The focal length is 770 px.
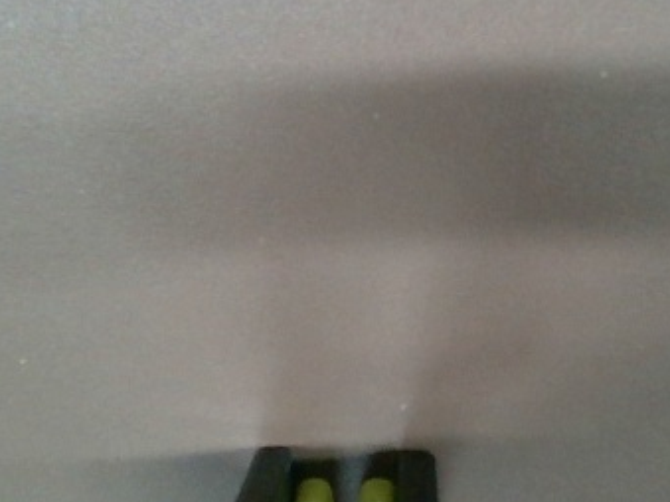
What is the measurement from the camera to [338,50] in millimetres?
132

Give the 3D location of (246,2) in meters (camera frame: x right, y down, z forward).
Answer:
(-0.015, -0.043, 0.131)

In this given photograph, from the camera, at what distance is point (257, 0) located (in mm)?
131

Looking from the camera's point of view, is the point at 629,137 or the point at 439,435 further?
the point at 439,435

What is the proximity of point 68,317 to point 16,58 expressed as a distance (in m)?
0.05

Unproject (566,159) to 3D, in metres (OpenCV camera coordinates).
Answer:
(0.041, -0.016, 0.134)

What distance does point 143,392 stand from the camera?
15.5 centimetres

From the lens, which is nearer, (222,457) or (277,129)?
(277,129)

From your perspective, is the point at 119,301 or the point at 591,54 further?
the point at 119,301

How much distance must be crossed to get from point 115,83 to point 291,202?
0.122ft

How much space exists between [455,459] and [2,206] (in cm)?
9.9

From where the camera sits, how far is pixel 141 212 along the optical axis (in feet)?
0.47

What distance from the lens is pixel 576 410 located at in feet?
0.49

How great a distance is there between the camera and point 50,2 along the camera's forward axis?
0.441ft

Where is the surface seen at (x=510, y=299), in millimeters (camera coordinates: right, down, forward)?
(33, 9, 143)

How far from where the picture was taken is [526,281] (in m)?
0.14

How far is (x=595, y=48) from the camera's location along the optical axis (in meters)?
0.13

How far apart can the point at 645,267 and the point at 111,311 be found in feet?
0.33

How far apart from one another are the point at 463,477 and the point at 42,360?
0.09 meters

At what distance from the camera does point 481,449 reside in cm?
15.2
